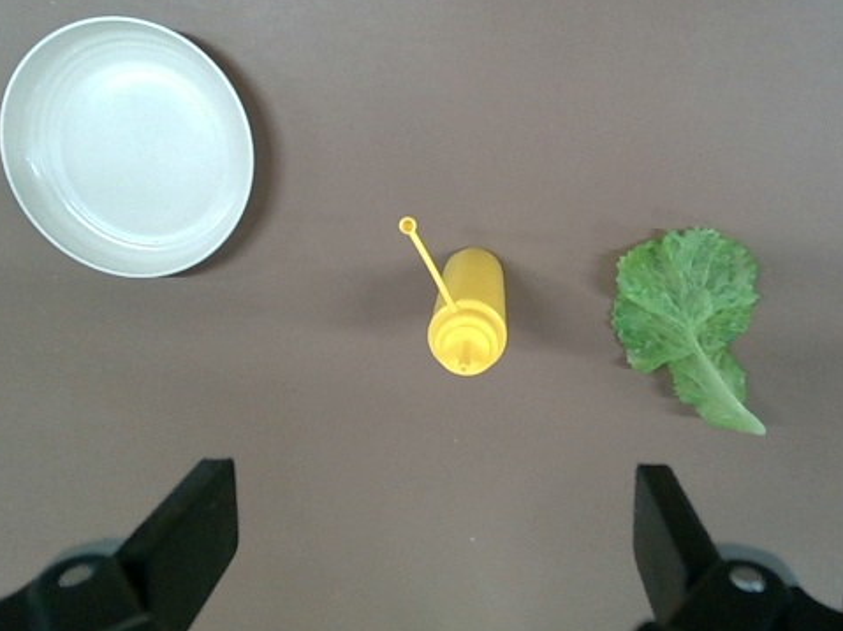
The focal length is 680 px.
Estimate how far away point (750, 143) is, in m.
0.516
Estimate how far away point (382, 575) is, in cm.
61.2
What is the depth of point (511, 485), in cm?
58.7
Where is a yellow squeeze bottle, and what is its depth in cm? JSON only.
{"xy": [469, 317], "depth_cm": 40.3}
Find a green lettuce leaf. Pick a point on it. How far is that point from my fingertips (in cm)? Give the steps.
Where the fingertips would meet: at (441, 479), depth ≈ 16.4 cm
Green lettuce leaf: at (687, 297), depth ≈ 52.5 cm
Ahead = object depth - fingertip depth = 52.5 - 16.4 = 36.1 cm
Right of the fingertips ≈ 16.5 cm
Down from the fingertips ≈ -0.8 cm
Straight-line distance = √(ahead² + right² + down²) = √(36.1² + 16.5² + (-0.8)²) = 39.7 cm
